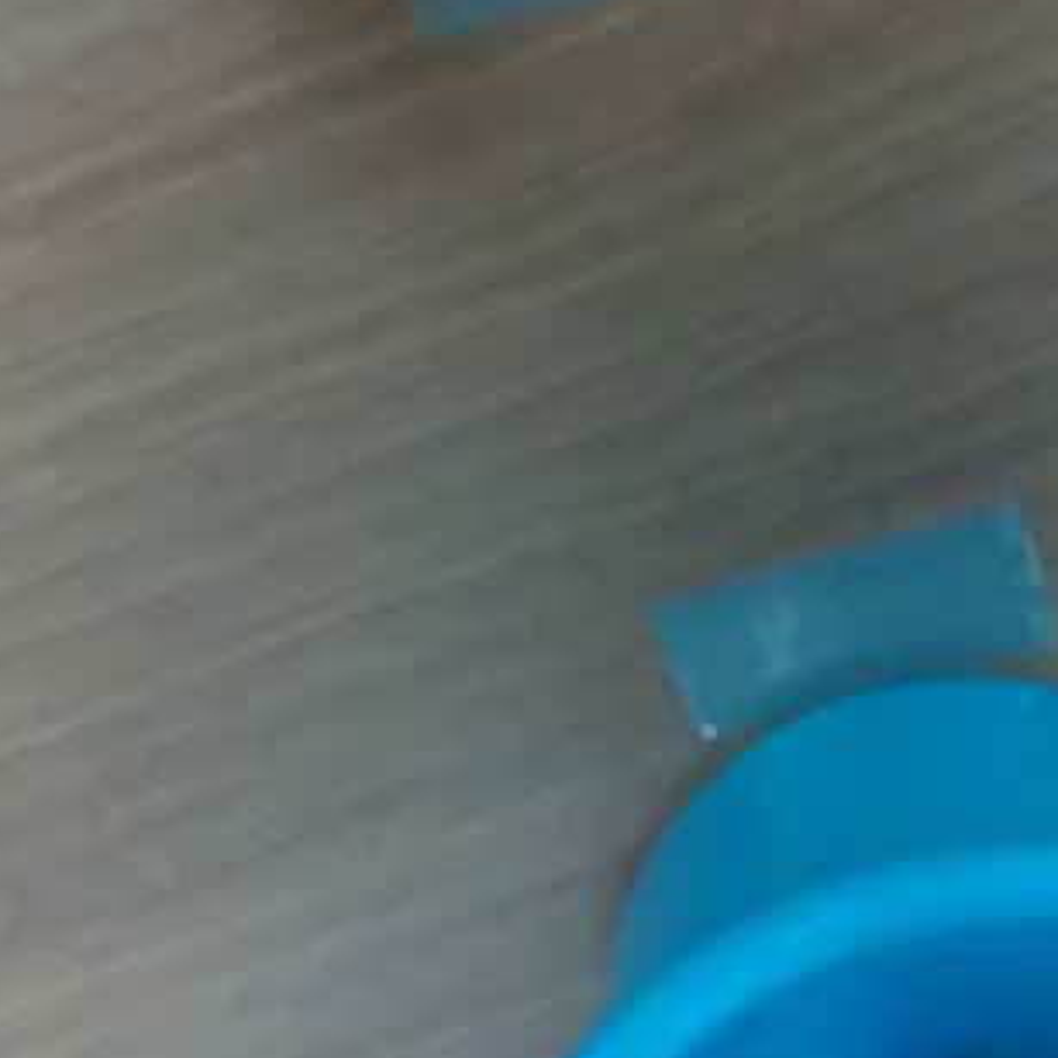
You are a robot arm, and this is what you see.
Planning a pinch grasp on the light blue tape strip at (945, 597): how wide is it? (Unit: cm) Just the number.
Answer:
1.6
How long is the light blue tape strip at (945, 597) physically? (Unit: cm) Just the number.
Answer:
4.4
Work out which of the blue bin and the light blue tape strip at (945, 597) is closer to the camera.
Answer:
blue bin
